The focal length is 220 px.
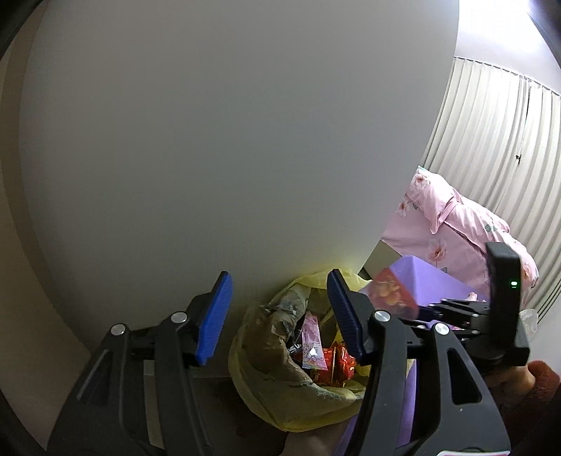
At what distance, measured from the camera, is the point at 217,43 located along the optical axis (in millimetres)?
120

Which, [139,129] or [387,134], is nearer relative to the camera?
[139,129]

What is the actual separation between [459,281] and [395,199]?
46.3 cm

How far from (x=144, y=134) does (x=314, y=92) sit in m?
0.154

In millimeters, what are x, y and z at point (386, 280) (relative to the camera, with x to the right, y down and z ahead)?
(132, 68, 234)

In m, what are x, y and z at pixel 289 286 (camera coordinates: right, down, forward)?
(0.017, 0.092, 0.310)

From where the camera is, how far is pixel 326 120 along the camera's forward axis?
18.9 cm

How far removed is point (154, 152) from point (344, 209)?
225 mm

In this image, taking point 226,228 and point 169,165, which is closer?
point 169,165

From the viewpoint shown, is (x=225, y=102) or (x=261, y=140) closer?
(x=225, y=102)

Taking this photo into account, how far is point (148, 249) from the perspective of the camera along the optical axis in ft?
0.692

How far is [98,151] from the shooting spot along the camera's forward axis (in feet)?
0.443

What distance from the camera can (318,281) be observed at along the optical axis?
1.029ft

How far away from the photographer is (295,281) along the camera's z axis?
313 mm

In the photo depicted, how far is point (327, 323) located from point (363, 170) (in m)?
0.256

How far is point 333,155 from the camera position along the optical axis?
0.706ft

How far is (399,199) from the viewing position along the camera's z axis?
296 millimetres

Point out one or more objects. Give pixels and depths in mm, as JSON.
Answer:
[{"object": "yellow bag", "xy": [281, 396], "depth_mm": 204}, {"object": "bag among red wrappers", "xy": [329, 361], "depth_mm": 249}, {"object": "pink wrapper", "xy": [312, 346], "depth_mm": 264}]
